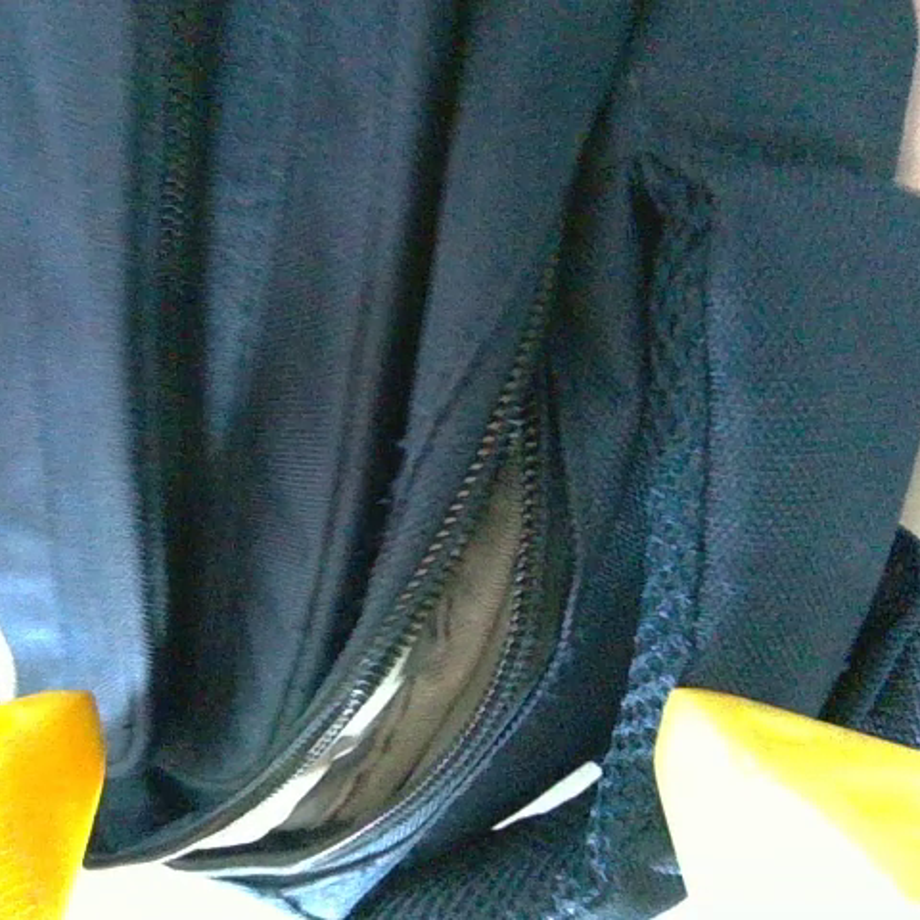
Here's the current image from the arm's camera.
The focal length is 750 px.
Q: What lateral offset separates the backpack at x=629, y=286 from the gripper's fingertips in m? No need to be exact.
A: right: 0.03
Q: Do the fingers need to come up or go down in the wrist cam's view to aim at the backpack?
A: up
